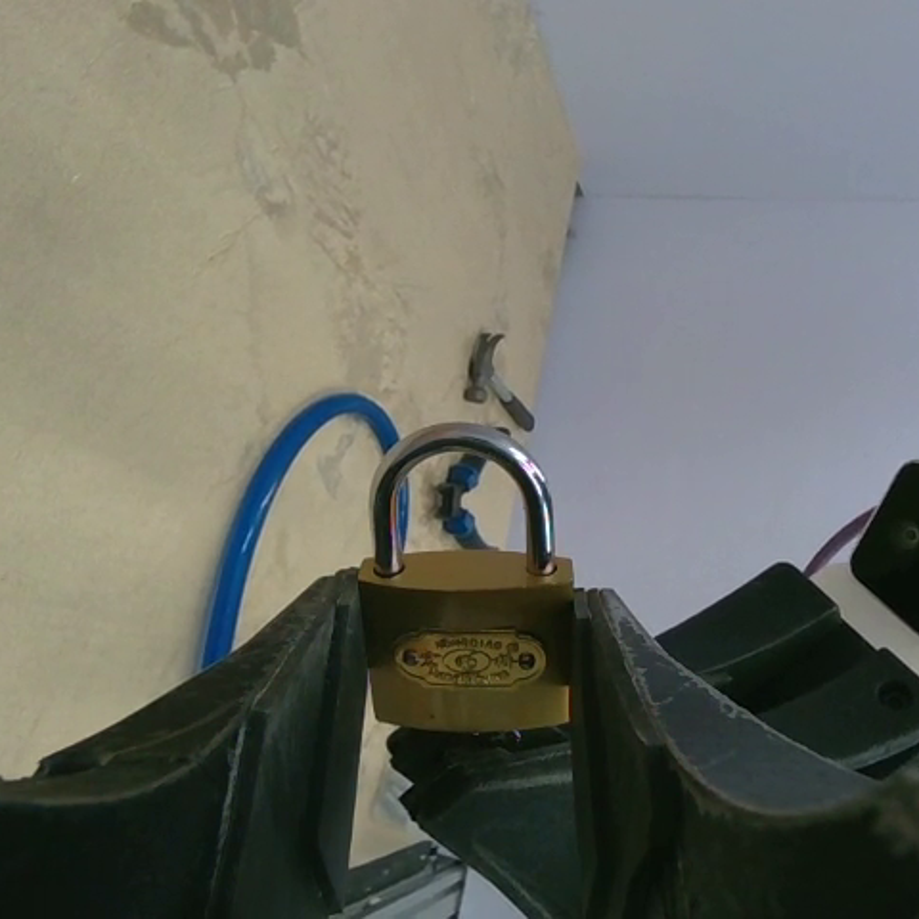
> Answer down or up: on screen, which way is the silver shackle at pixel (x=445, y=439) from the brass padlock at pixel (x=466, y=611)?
up
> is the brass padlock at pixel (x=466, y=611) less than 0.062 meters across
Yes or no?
yes
